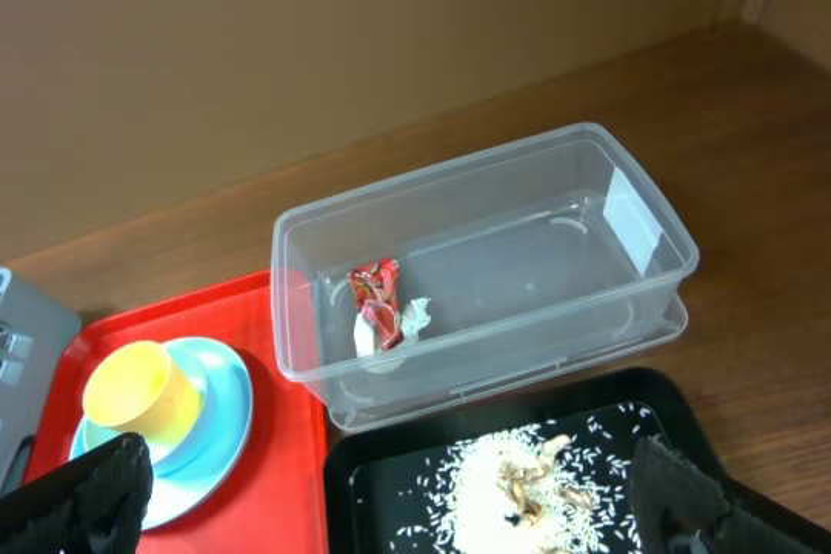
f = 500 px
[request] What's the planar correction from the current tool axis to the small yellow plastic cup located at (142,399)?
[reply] Left 20.0 centimetres / down 18.5 centimetres.
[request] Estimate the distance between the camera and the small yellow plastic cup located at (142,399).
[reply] 39.8 centimetres.
